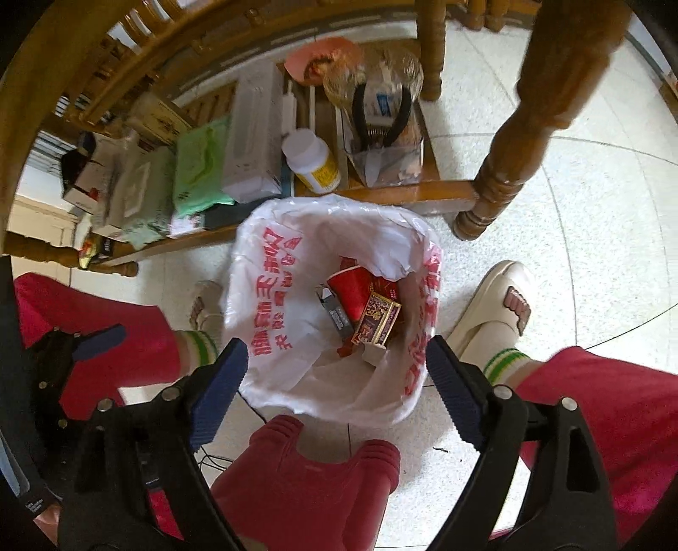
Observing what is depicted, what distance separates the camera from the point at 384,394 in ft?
0.855

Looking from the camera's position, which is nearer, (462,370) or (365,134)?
(462,370)

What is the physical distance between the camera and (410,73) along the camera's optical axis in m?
0.278

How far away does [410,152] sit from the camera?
235 mm

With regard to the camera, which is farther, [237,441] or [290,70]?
[237,441]

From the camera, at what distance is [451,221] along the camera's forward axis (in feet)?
1.466

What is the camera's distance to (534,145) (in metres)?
0.154

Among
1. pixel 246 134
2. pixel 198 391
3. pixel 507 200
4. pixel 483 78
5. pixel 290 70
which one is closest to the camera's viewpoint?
pixel 198 391

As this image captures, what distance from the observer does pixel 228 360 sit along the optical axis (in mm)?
96

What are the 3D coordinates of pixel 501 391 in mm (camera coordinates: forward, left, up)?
(70, -56, -41)

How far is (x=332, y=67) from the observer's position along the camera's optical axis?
0.300 meters

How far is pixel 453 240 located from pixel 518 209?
6.34 inches

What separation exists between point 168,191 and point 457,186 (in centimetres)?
44.9

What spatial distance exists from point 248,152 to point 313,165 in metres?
0.096

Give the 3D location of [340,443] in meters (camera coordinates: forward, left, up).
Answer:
(0.441, -0.003, -0.344)

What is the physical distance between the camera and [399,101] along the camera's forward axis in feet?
0.775

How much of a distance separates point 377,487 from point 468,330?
0.291m

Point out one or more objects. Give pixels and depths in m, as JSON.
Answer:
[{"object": "printed cardboard box", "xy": [377, 322], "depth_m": 0.365}, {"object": "white plastic bag", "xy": [263, 271], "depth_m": 0.319}, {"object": "table leg", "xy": [496, 182], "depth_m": 0.234}, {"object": "red paper cup", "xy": [352, 288], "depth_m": 0.411}, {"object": "red stool", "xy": [305, 466], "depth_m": 0.320}, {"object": "dark pack", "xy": [337, 316], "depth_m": 0.405}]
